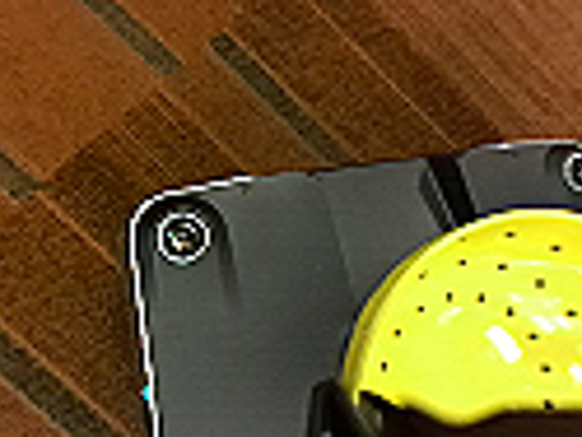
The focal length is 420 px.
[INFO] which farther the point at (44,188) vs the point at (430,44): point at (430,44)
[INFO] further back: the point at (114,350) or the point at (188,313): point at (114,350)
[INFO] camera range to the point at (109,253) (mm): 672
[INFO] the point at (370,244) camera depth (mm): 520
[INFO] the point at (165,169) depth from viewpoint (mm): 728
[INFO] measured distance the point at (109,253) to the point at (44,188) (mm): 148
